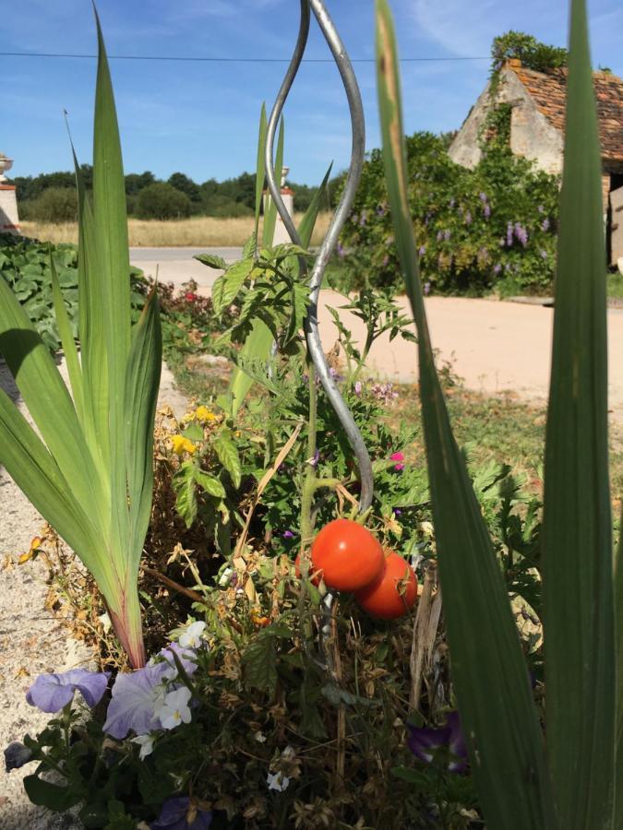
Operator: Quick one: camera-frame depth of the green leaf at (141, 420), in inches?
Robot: 35.0 inches
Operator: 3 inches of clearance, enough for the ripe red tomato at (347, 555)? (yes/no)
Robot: Yes
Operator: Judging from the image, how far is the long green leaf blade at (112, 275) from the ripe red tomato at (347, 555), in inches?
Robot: 12.2 inches
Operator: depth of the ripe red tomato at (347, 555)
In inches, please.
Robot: 34.3 inches
